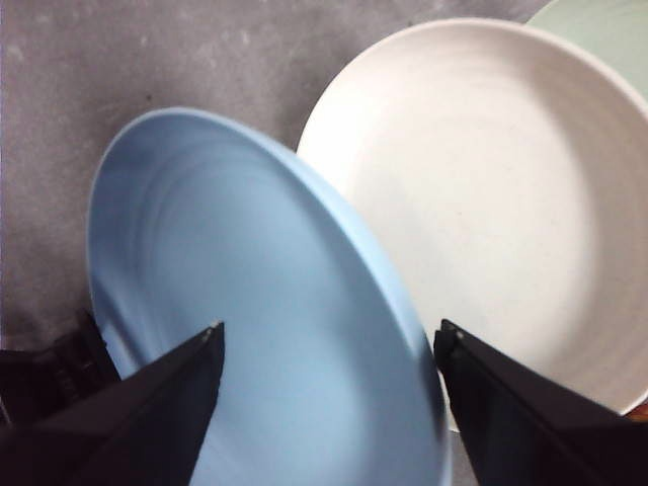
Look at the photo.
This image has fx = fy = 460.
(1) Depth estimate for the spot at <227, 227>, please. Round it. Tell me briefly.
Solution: Around 19 centimetres.
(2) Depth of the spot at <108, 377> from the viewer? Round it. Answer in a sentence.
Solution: It's roughly 25 centimetres from the lens.
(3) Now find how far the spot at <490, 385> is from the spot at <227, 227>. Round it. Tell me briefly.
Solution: Around 12 centimetres.
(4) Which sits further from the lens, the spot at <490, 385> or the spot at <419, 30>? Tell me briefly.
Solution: Looks like the spot at <419, 30>.
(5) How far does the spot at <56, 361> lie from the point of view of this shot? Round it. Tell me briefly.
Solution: 24 centimetres, roughly.
